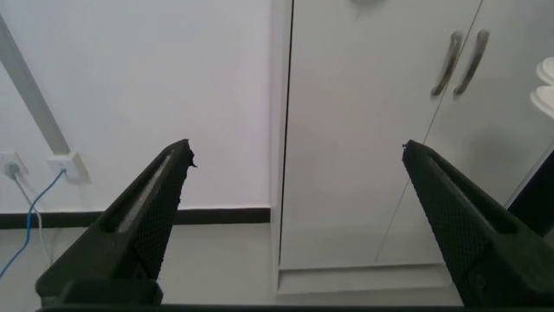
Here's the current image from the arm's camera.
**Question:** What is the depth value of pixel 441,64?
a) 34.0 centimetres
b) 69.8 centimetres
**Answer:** a

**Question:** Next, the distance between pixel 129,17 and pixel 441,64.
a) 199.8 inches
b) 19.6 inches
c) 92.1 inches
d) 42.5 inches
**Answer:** b

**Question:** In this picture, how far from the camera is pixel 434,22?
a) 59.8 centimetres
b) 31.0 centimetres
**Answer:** b

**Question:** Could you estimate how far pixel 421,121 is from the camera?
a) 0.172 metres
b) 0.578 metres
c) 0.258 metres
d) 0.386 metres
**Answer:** d

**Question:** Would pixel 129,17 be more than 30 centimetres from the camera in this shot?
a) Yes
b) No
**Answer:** a

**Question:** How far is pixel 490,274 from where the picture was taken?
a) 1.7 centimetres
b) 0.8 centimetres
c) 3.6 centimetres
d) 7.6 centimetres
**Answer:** d

